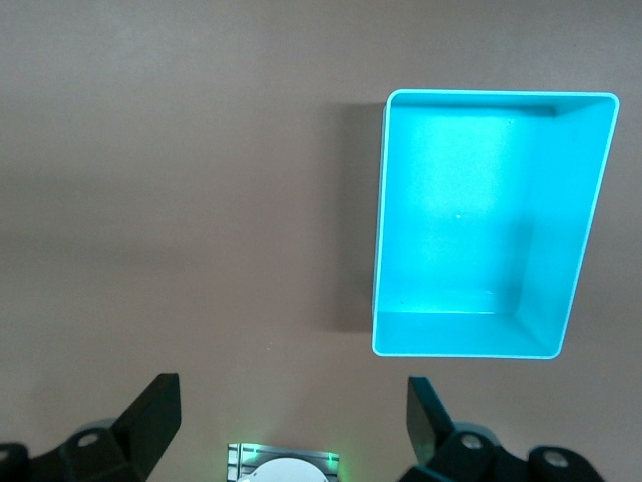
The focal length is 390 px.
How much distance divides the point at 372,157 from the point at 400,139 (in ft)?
0.14

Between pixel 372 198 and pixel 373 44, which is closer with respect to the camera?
pixel 373 44

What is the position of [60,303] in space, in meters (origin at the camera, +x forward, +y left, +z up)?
(0.600, 0.410, -0.095)

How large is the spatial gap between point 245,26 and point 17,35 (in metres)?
0.29

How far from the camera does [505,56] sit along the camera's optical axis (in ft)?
1.58

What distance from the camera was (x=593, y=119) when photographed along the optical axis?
42.0 cm

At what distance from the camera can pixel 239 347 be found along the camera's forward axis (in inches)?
24.35

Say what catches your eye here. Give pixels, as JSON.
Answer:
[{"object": "bin", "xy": [382, 231]}]

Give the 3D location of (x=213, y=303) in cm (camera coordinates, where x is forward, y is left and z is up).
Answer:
(59.5, 16.9, -9.4)

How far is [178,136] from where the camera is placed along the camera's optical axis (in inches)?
20.47

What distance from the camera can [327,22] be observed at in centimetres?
47.5

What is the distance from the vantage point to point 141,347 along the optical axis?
2.041 feet

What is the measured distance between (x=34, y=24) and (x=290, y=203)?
38.7 centimetres

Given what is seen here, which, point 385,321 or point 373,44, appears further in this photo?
point 385,321

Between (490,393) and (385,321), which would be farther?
(490,393)

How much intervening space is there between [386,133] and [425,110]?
0.13 meters

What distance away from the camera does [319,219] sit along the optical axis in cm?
55.1

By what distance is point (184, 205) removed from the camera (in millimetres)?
549
